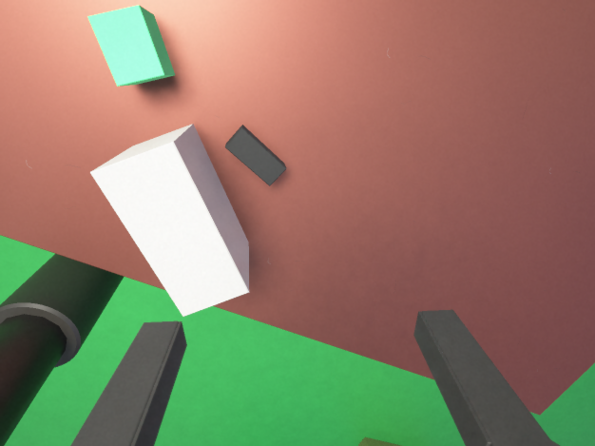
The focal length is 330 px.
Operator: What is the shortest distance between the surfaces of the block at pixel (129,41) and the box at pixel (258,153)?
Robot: roughly 7 cm
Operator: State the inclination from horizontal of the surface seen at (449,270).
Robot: roughly 0 deg
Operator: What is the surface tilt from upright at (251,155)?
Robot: roughly 90 deg
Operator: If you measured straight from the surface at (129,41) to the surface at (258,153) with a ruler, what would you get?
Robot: roughly 12 cm
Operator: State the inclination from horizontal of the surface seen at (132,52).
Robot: roughly 0 deg
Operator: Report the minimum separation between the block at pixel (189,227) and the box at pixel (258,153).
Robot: roughly 2 cm
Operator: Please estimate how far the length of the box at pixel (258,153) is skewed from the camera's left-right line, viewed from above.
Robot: roughly 44 deg
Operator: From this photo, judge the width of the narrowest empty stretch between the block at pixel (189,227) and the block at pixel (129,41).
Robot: roughly 4 cm
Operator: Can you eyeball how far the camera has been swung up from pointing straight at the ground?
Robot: roughly 25 deg
